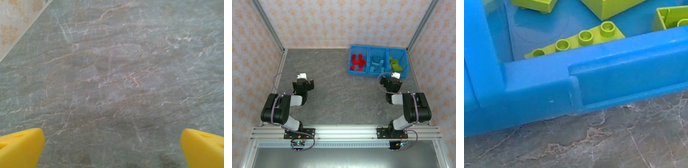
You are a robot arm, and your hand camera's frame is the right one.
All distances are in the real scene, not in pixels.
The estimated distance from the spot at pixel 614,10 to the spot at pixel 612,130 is 3 in.
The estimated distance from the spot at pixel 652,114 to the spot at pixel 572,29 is 3 in.
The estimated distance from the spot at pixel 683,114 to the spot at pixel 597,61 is 3 in.
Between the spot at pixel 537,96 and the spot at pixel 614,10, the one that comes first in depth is the spot at pixel 537,96.
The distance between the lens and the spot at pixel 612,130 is 7 in.
